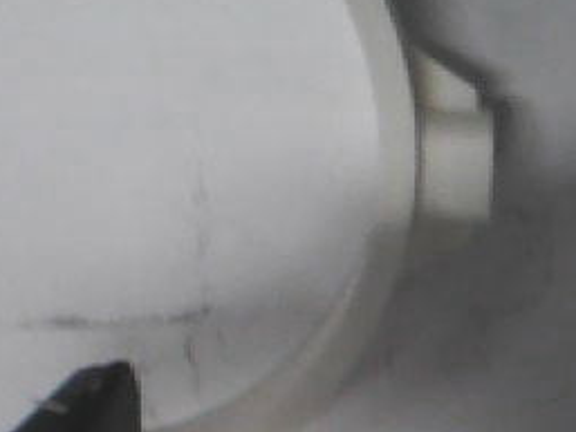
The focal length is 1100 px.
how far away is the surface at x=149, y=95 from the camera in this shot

0.192 m

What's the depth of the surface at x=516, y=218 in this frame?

0.189 m

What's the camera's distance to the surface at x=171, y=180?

0.195 m

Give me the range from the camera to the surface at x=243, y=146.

0.192 m

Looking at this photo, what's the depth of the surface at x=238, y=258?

0.196 m

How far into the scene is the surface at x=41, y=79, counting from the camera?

0.194 m

